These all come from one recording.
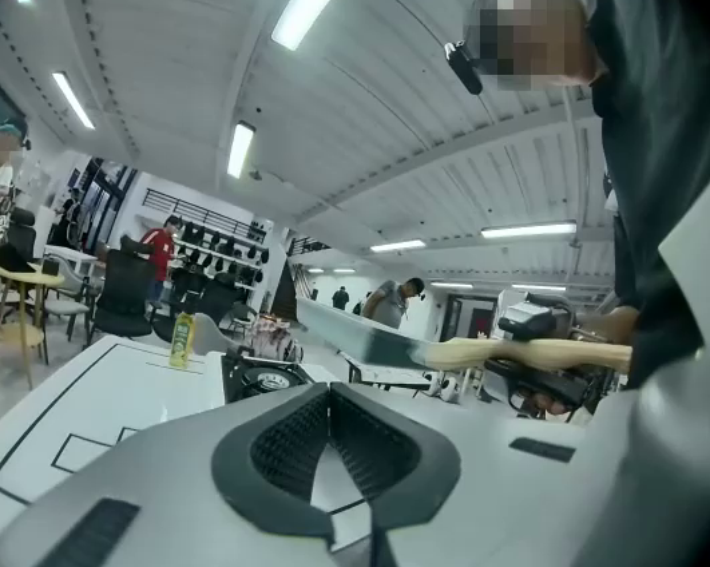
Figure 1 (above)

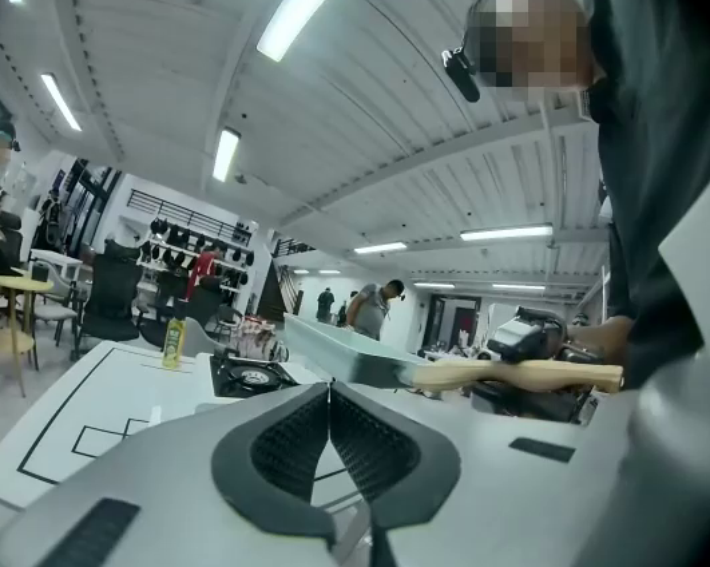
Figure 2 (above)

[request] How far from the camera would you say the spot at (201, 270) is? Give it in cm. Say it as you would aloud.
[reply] Two hundred twelve centimetres.
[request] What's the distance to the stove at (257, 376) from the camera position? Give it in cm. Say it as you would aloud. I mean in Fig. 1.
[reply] Thirty-six centimetres.
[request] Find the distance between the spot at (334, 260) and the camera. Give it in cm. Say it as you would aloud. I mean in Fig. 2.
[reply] Four hundred eighty-two centimetres.
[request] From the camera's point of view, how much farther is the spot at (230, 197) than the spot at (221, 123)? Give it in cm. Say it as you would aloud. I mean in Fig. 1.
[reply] One hundred seventy-four centimetres.
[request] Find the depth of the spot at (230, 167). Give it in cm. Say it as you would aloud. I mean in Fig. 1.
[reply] Two hundred thirteen centimetres.
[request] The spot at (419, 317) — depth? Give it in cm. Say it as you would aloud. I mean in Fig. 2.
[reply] Five hundred two centimetres.
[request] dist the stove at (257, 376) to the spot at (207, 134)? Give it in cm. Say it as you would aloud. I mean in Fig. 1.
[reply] Three hundred twenty-one centimetres.
